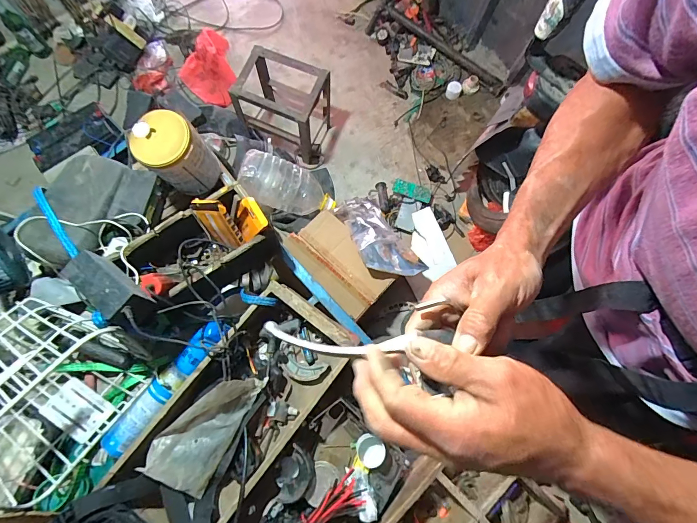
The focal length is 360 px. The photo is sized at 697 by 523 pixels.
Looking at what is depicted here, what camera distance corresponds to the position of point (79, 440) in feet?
2.440

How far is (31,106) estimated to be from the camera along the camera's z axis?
1.342 meters

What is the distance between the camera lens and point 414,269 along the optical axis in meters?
1.098

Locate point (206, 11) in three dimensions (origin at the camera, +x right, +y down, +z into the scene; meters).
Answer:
(-0.598, -1.054, 1.514)

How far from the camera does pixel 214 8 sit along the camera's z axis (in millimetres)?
1518

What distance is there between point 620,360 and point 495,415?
340 mm

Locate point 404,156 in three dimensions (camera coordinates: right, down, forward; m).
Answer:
(0.219, -0.408, 1.413)

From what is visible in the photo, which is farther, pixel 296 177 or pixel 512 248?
pixel 296 177

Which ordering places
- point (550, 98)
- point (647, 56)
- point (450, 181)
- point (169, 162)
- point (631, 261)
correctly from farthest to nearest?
point (450, 181)
point (550, 98)
point (169, 162)
point (631, 261)
point (647, 56)

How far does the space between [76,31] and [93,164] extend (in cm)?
102.8

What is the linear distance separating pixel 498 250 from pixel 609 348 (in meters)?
0.292

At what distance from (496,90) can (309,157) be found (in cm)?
82.2

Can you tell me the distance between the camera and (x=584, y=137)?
13.23 inches

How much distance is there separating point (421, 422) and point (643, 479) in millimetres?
132

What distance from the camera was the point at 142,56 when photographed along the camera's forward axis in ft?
4.685

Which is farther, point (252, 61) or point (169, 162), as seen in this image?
point (252, 61)

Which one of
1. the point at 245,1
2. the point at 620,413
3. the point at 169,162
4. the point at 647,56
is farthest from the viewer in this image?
the point at 245,1

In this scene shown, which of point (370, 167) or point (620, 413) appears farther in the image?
point (370, 167)

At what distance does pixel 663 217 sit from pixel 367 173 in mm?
1137

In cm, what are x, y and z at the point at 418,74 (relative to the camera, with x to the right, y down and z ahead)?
(29.1, -77.8, 150.3)

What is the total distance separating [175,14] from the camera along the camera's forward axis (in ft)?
4.885

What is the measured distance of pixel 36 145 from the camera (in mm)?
1168

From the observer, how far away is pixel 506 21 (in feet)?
4.492
